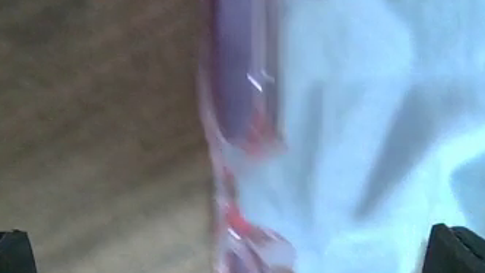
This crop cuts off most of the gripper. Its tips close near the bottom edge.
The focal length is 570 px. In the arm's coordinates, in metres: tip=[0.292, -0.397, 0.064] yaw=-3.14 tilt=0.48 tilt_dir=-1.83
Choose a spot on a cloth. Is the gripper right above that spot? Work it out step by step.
Cloth: at (441, 89)
Where the gripper would land: (203, 195)
Error right in the picture ~ 0.064 m
Error up in the picture ~ 0.027 m
Picture right, in the arm's axes = (cos(yaw), sin(yaw)) = (cos(-3.14), sin(-3.14)) = (-1.000, -0.002)
Picture up, in the arm's axes = (-sin(yaw), cos(yaw)) = (0.002, -1.000)
Move = error right * picture right + error up * picture up = 0.064 * (-1.000, -0.002) + 0.027 * (0.002, -1.000) = (-0.064, -0.027) m
Target = tip + move = (0.292, -0.397) + (-0.064, -0.027) = (0.228, -0.424) m
Length of the move = sqrt((-0.064)**2 + (-0.027)**2) = 0.069 m
Lined up (within 0.02 m)? 0.069 >= 0.02, so no
